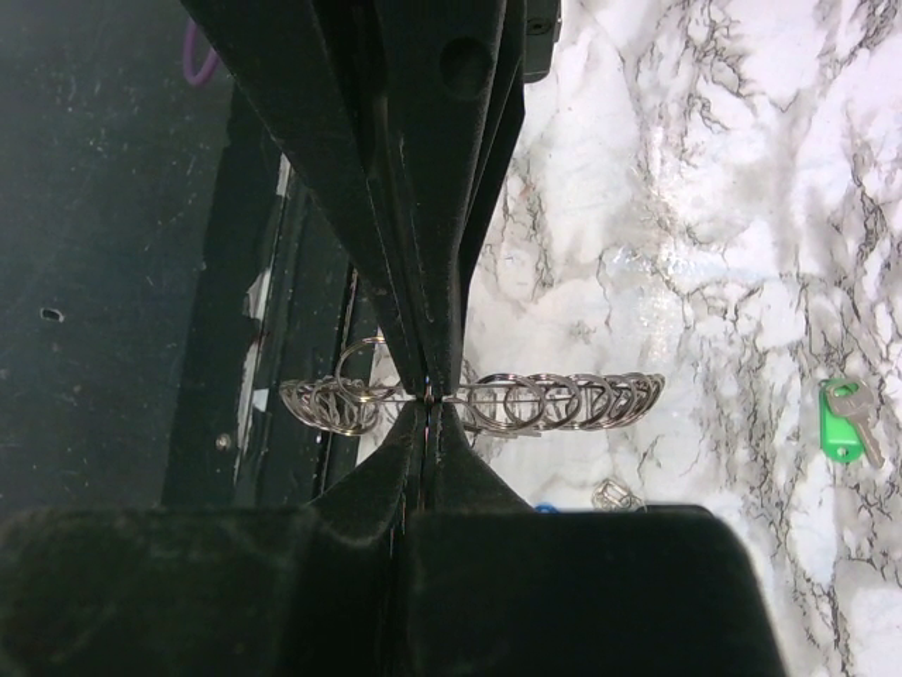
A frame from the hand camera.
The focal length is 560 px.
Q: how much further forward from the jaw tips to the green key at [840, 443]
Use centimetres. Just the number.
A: 8
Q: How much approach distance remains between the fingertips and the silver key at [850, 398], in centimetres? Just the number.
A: 10
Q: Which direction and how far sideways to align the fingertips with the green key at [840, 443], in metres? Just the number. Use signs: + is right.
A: +0.24
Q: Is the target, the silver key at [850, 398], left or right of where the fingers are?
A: right
